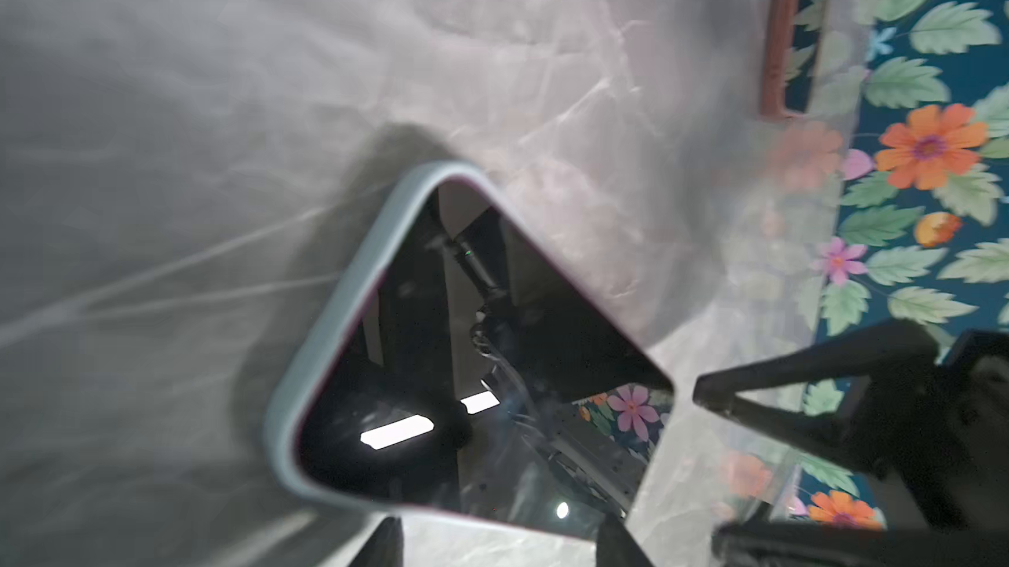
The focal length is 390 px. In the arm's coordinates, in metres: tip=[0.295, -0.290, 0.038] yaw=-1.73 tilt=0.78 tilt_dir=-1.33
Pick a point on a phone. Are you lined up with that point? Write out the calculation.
Phone: at (465, 395)
Spot straight below the gripper: (499, 539)
Error right in the image: about 0.006 m (measured in the arm's xy plane; from this camera angle, the point appears left of the landing spot)
Error up in the image: about 0.027 m
Image right, in the arm's axes = (cos(yaw), sin(yaw)) = (cos(-1.73), sin(-1.73)) = (-0.159, -0.987)
Image up, in the arm's axes = (-sin(yaw), cos(yaw)) = (0.987, -0.159)
Move = error right * image right + error up * image up = 0.006 * (-0.159, -0.987) + 0.027 * (0.987, -0.159) = (0.026, -0.010) m
Target = tip + move = (0.295, -0.290) + (0.026, -0.010) = (0.321, -0.300) m
Length of the move = sqrt(0.026^2 + (-0.010)^2) = 0.028 m
Lined up (within 0.02 m)? 0.028 >= 0.02, so no
